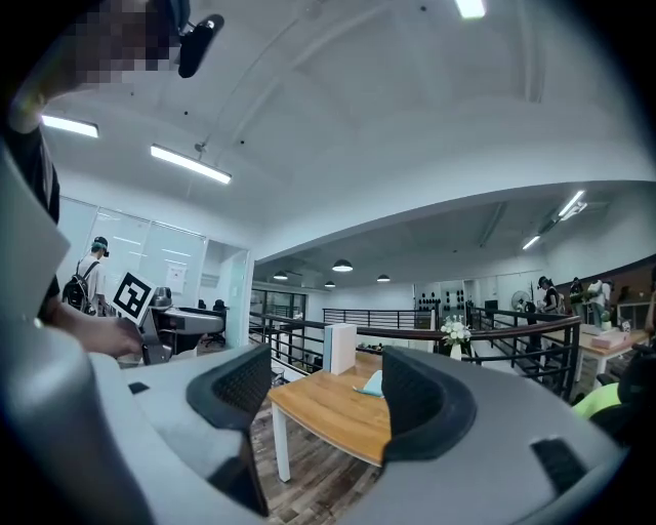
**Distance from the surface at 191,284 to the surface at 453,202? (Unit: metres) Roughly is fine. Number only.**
3.8

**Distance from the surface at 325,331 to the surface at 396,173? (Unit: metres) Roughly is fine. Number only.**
1.8

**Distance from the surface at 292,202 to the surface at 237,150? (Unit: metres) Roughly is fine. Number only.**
1.4

